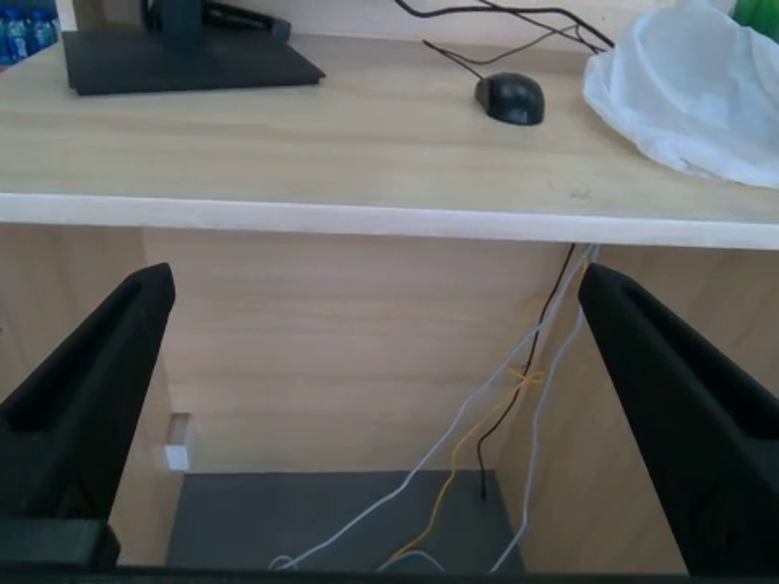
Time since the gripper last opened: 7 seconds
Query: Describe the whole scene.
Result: A light wooden desk holds a dark stand, a black mouse and a white plastic bag. Below the desktop, white, yellow and black cables hang down towards a dark grey floor. Two black gripper fingers reach in from the left and right sides.
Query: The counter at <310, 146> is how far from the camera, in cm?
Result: 38.0 cm.
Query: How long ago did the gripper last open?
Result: The gripper last opened 7 seconds ago.
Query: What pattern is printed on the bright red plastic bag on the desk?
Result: The plastic bag on the desk is white, not bright red.
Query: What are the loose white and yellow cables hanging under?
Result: The wooden desktop
